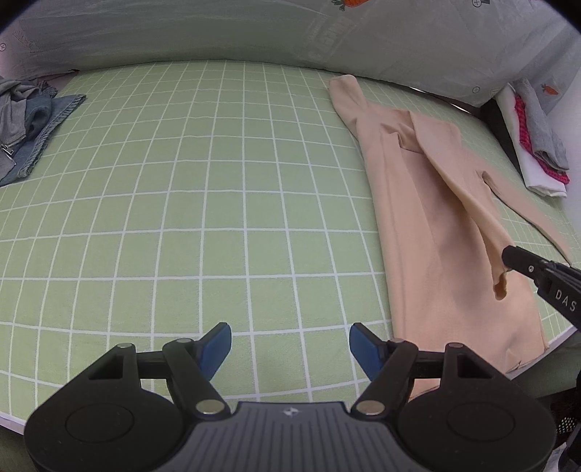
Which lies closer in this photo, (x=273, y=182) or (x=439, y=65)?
(x=273, y=182)

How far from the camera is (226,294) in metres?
0.211

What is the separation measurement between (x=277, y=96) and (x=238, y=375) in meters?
0.404

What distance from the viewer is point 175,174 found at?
259 millimetres

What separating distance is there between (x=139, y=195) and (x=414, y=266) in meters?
0.282

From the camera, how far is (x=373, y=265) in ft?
0.837

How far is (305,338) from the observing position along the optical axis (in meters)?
0.208

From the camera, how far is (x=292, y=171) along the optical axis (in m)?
0.293

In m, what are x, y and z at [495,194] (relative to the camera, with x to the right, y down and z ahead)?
(0.401, -0.140, 0.408)

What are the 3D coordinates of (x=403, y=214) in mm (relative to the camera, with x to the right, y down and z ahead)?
(122, -55, 272)

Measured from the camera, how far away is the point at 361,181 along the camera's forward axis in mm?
311

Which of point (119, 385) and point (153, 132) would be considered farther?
point (153, 132)

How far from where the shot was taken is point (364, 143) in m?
0.315

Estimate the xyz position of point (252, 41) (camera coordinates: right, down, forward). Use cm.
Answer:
(-7.4, -43.5, 39.2)

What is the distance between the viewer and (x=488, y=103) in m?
0.581

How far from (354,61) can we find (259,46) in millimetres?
207

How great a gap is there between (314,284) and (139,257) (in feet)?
0.504

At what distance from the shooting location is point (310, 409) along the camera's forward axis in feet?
0.201

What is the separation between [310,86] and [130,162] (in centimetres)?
34.9

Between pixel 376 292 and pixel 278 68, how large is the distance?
48.6 centimetres

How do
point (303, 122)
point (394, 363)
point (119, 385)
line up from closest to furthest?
point (119, 385) < point (394, 363) < point (303, 122)

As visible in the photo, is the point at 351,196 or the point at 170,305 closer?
the point at 170,305

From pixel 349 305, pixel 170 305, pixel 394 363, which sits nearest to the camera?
pixel 394 363
